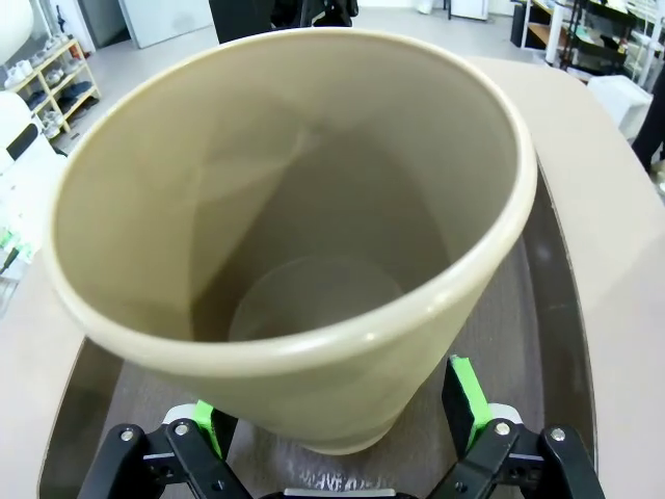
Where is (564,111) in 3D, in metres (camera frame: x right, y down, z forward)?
(0.242, -0.155, 0.329)

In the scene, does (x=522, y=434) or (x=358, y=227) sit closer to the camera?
(x=522, y=434)

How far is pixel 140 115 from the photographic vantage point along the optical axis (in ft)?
0.292

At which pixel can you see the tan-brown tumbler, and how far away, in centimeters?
[291,208], 13.9 centimeters

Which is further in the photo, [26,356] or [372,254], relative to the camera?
[26,356]

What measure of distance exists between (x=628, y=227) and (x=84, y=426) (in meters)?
0.404

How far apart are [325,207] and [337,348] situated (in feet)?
0.317

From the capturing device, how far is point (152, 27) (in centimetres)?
309.0

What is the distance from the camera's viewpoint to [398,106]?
0.107m

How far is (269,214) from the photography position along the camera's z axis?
138mm

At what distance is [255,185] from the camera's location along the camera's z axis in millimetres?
128

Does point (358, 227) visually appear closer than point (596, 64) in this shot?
Yes

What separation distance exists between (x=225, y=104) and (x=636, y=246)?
0.948 ft

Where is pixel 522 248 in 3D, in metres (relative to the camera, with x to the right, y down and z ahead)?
(0.122, -0.006, 0.229)

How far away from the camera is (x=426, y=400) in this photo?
7.05 inches

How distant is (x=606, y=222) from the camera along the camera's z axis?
0.238 metres

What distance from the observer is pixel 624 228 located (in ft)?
0.765

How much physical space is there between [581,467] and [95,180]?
140 millimetres
